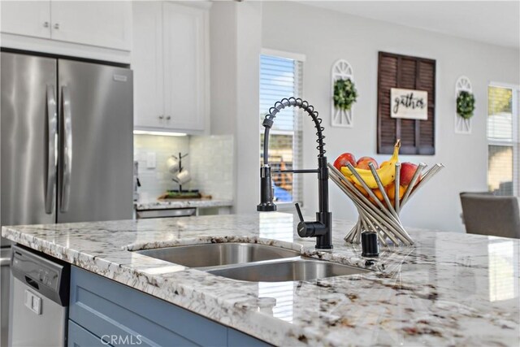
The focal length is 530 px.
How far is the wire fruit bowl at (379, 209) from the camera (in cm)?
162.2
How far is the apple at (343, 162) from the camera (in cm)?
168.5
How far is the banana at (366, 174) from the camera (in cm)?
161.4
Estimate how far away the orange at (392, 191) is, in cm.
161.6
